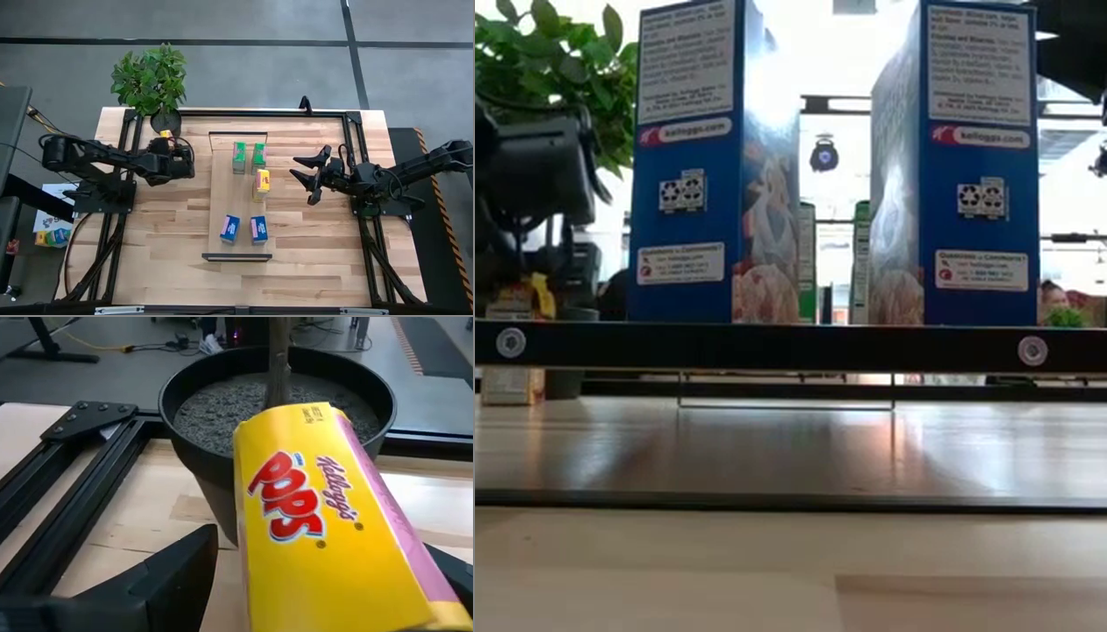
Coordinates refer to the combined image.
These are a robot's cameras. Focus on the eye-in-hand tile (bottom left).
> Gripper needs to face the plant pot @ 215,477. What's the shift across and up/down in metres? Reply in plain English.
Getting the TCP in line with the plant pot @ 215,477 takes 0.035 m to the left and 0.013 m up.
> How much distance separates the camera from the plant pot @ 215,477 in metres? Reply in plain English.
The distance between the camera and the plant pot @ 215,477 comes out to 0.135 m.
